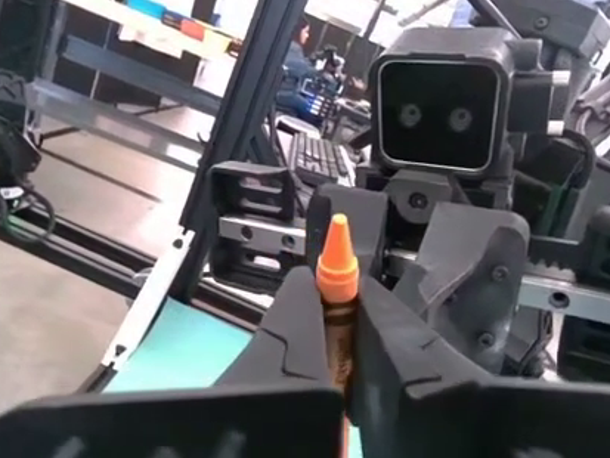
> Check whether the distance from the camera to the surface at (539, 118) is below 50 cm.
yes
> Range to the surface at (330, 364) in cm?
approx. 10 cm
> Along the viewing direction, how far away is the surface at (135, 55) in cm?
approx. 283 cm
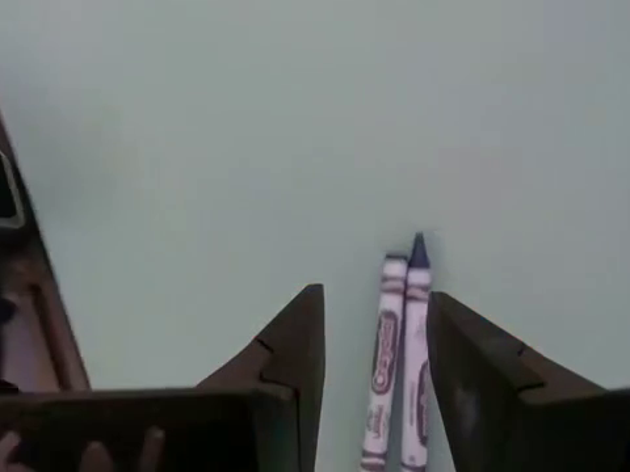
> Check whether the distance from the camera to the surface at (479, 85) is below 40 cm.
yes
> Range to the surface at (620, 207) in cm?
approx. 14 cm
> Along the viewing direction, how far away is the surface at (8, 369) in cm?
approx. 19 cm
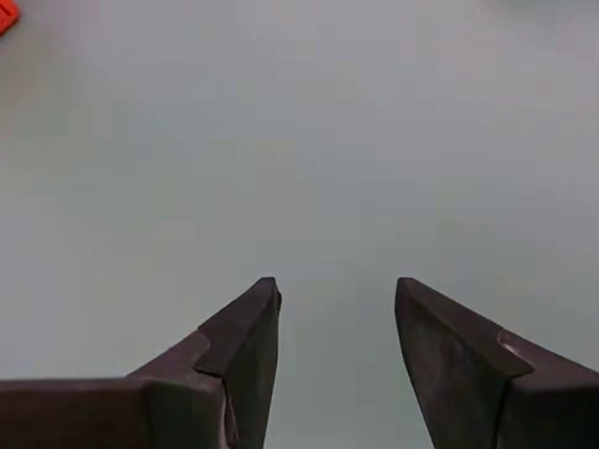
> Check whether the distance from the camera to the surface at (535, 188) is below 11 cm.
no
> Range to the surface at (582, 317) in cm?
approx. 16 cm
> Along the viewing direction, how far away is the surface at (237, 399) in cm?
approx. 6 cm
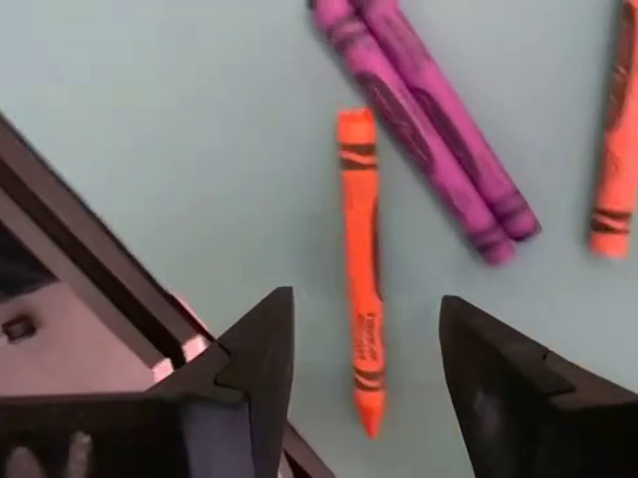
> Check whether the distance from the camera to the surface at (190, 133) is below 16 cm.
yes
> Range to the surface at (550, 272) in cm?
approx. 12 cm
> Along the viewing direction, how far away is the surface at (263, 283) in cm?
approx. 12 cm
